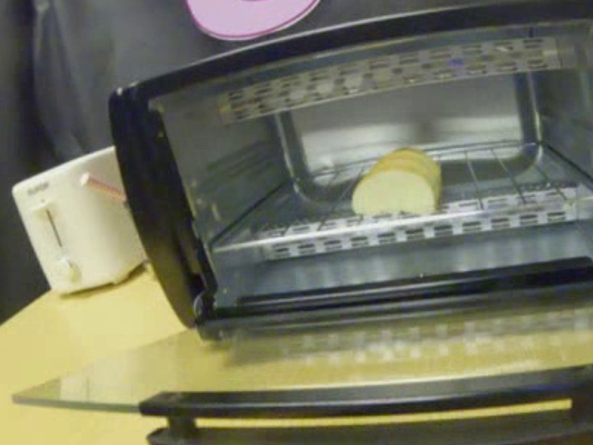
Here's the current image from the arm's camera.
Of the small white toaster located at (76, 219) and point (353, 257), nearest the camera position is point (353, 257).
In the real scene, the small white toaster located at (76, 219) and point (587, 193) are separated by 47.5 centimetres, point to point.
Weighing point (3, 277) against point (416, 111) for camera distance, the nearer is point (416, 111).
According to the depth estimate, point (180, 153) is 30.4 centimetres from the camera.
